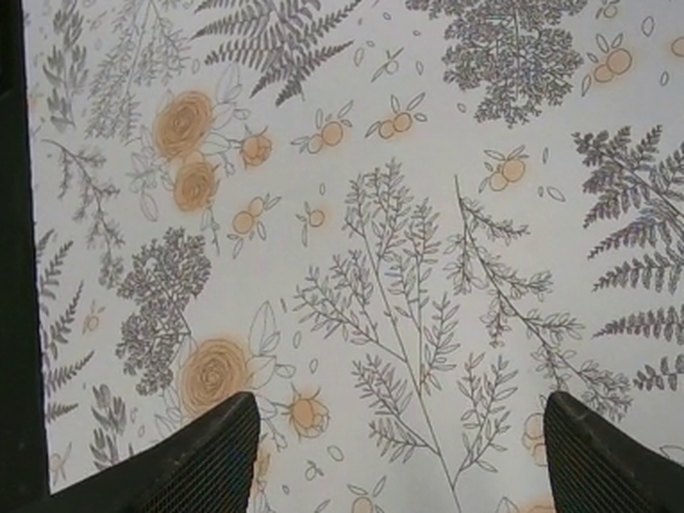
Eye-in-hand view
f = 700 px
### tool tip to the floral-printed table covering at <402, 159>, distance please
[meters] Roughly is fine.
I'd put it at 0.19 m.

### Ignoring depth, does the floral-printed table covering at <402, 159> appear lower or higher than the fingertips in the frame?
The floral-printed table covering at <402, 159> is higher in the frame.

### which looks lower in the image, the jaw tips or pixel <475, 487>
In the image, pixel <475, 487> appears lower than the jaw tips.

